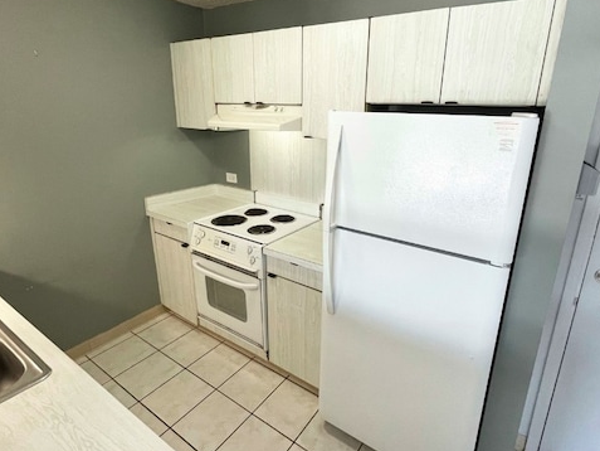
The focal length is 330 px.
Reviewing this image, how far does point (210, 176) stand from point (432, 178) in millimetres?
2261

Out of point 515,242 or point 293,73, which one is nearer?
point 515,242

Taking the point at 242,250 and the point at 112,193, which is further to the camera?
the point at 112,193

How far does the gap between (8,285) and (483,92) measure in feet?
8.98

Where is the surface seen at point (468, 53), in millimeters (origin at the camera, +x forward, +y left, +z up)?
(1223, -696, 707)

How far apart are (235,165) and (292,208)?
2.18 ft

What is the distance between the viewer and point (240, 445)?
1824 mm

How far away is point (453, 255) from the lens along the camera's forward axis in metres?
1.16

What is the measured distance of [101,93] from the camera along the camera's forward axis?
7.27 feet

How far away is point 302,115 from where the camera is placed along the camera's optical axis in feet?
6.10

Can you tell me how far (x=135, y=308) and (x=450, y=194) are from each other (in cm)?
254

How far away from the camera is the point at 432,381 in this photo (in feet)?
4.35

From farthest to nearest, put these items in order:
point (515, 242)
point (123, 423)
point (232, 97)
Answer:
point (232, 97)
point (515, 242)
point (123, 423)

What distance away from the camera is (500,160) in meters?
0.98

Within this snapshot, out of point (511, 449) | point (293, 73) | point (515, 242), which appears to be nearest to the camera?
point (515, 242)

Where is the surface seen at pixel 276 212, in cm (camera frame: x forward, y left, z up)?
(258, 17, 11)

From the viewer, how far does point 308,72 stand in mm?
1756

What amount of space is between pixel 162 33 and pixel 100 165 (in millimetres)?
1045

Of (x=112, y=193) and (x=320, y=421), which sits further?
(x=112, y=193)

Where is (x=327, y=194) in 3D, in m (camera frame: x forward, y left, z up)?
(1.41, -0.13, 0.14)

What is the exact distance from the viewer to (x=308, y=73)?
5.77ft

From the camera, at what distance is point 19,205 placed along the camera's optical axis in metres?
2.07

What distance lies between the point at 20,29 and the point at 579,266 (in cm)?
305
